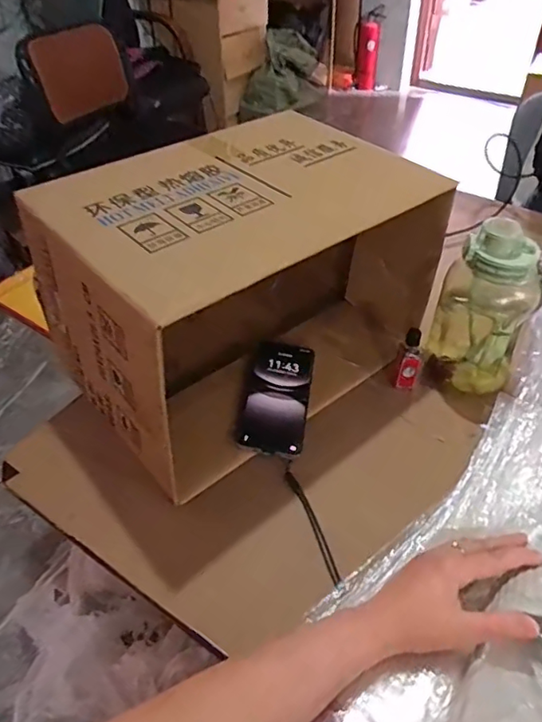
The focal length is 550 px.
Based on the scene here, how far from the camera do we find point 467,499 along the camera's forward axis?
0.548 metres

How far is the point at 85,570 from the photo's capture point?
47.22 inches

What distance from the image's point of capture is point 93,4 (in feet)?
5.776

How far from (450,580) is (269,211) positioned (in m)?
0.375

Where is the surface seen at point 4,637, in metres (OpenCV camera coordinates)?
(-0.543, 0.563, 1.138)

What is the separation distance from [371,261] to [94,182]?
0.371 metres

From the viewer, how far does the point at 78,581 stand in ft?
3.898

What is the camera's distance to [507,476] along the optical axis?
1.808 ft

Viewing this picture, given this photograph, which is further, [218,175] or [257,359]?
[257,359]

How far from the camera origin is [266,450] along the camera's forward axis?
618 mm

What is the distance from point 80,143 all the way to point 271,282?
177.1 cm

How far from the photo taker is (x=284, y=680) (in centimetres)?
41.3

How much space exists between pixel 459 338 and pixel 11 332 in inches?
62.08

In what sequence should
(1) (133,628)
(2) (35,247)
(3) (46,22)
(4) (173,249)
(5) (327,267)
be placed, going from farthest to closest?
(3) (46,22), (1) (133,628), (5) (327,267), (2) (35,247), (4) (173,249)

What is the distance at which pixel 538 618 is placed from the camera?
43.7 cm

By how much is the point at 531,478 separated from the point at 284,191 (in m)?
0.384

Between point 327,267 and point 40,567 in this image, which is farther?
point 40,567

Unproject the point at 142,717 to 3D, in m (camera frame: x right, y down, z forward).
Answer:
(-0.087, 0.240, 0.377)

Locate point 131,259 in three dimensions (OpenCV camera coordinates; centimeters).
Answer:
(-12.4, -9.0, 48.8)

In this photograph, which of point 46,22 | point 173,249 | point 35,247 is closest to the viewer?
point 173,249

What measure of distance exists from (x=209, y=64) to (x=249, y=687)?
275.7 cm

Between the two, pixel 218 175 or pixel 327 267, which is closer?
pixel 218 175

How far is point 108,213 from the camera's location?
0.528 meters
